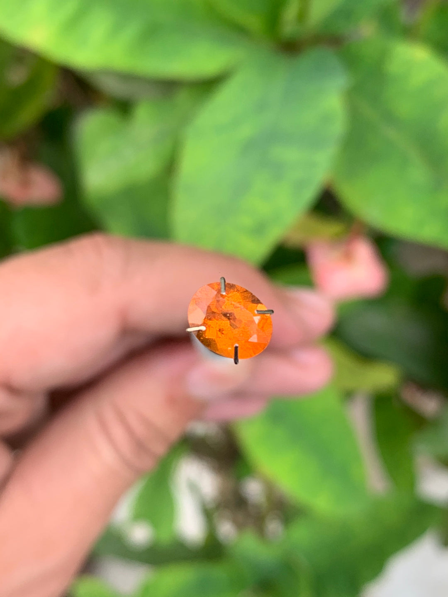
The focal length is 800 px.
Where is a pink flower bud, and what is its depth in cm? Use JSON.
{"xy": [347, 267], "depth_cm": 23.1}
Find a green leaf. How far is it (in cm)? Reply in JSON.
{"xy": [259, 152], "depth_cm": 19.6}
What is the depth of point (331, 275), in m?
0.230
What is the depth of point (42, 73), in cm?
24.0
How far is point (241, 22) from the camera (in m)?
0.211
